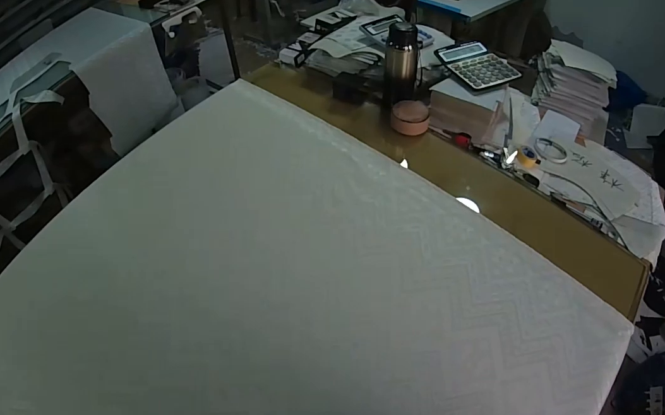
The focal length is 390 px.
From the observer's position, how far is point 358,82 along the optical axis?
1.008 metres

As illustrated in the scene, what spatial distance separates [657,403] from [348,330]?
4.808 feet

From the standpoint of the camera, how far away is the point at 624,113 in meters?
2.443

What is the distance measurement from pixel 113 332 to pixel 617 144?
8.290 feet

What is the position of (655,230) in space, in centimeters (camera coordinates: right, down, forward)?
(79.5, 2.9, 71.5)

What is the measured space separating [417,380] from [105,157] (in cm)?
191.6

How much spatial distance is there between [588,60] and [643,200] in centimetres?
93.7

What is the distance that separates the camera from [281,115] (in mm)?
955

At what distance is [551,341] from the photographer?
0.557 meters

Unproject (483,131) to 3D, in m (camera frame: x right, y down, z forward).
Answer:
(0.362, -0.192, 0.879)

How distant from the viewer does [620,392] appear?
1.177 metres

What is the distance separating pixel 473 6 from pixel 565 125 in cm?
139.4

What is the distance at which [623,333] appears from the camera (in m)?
0.547

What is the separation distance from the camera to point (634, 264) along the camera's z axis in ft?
2.153

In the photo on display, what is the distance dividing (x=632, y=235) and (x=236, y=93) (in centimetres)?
109.4

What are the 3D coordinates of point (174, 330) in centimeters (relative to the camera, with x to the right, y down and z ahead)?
(-27.3, 20.2, 59.9)

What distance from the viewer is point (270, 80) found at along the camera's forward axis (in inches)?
45.48

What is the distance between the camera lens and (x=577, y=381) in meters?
0.503
